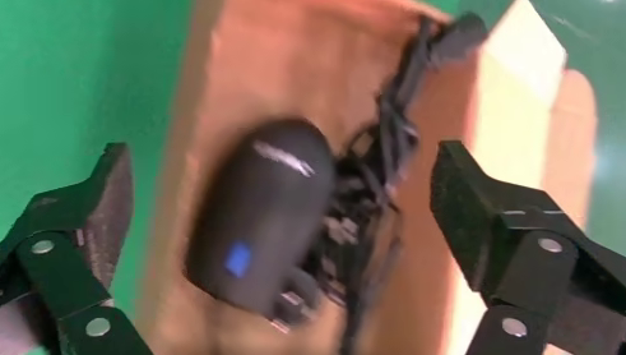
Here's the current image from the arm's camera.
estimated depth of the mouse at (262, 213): 29.1 centimeters.
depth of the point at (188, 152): 26.8 centimeters.
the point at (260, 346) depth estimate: 33.3 centimeters.
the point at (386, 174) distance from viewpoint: 34.5 centimeters.
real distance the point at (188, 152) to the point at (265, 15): 10.3 centimeters.
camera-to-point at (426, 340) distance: 36.0 centimeters.
